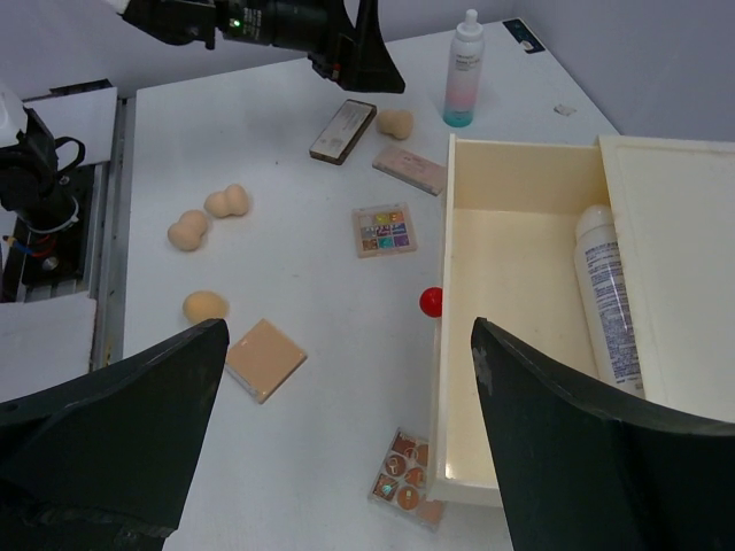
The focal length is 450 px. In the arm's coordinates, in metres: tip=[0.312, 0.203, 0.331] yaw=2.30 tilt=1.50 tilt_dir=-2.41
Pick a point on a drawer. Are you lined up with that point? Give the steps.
Drawer: pixel (517, 195)
Spot straight below the gripper: (364, 498)
Gap right in the picture ≈ 0.117 m
Gap up in the picture ≈ 0.178 m
Picture right, in the arm's axes = (cos(yaw), sin(yaw)) = (cos(2.30), sin(2.30)) = (-0.666, 0.746)
Picture up, in the arm's axes = (-sin(yaw), cos(yaw)) = (-0.746, -0.666)
Move = gap right · picture right + gap up · picture up = 0.117 · (-0.666, 0.746) + 0.178 · (-0.746, -0.666) = (-0.211, -0.031) m
Target = tip + move = (0.312, 0.203) + (-0.211, -0.031) = (0.101, 0.172) m
Distance to move = √((-0.211)² + (-0.031)²) = 0.213 m
Lined up (within 0.02 m)? 0.213 ≥ 0.02, so no
